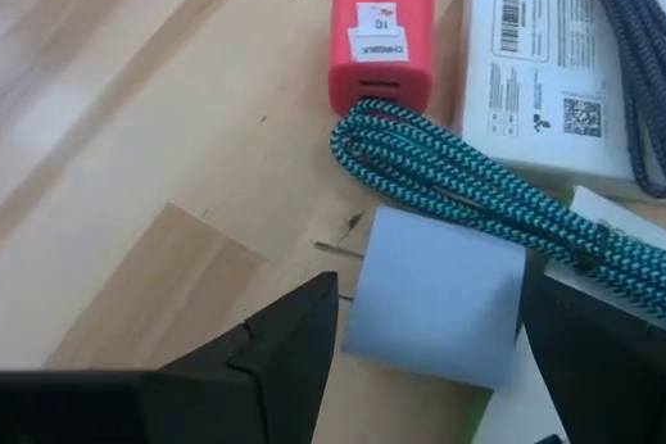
gripper advance to level with the pink-red charger block @ x=380, y=46 - 0.035 m.
end effector to the white printed card @ x=558, y=71 axial - 0.046 m.
the pale grey-blue block @ x=436, y=297 position wrt fingertips - Right: 0.002 m, down: 0.004 m, forward: 0.002 m.
sideways and up-down fingertip shift to the pink-red charger block @ x=380, y=46 - Left: 0.014 m, up: 0.059 m.
lateral and vertical TCP move to the white printed card @ x=558, y=71 - Right: 0.044 m, up: 0.052 m.
